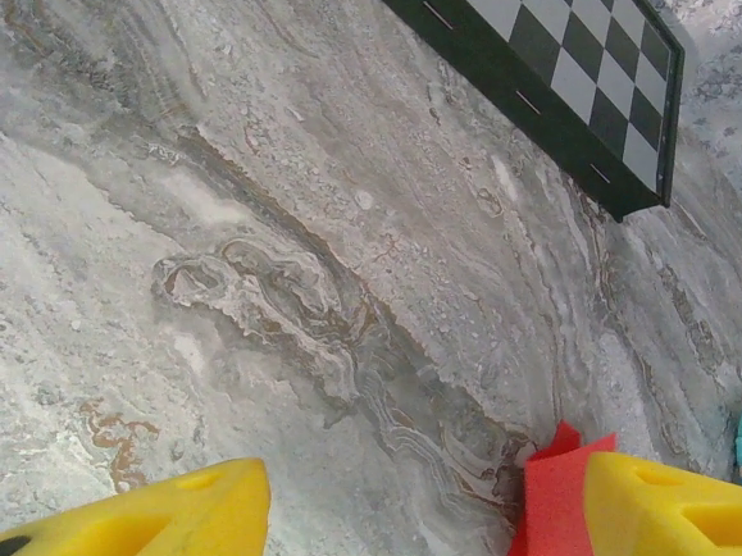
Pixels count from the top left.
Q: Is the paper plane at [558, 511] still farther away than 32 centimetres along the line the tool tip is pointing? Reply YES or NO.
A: NO.
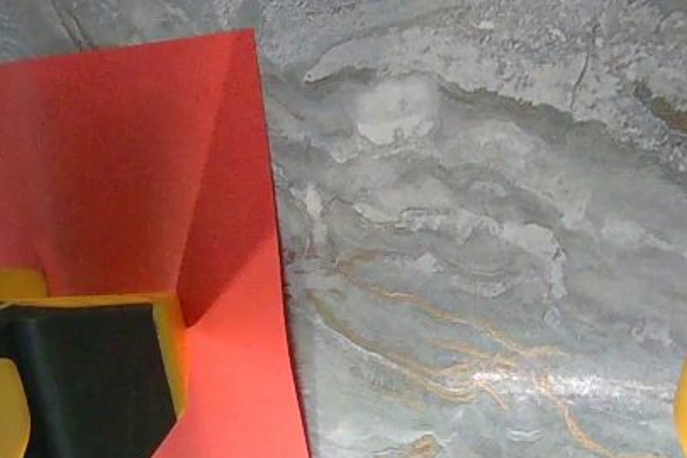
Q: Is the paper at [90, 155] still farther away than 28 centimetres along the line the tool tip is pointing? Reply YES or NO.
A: NO.
